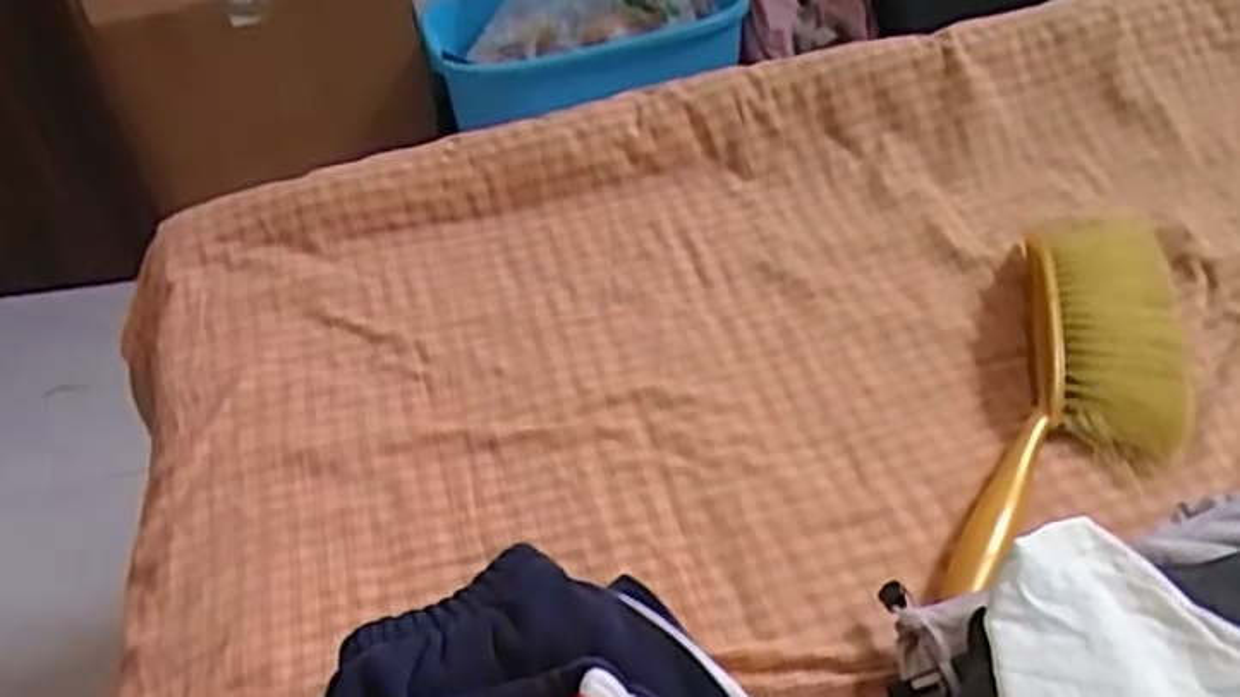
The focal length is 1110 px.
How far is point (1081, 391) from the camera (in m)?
0.682
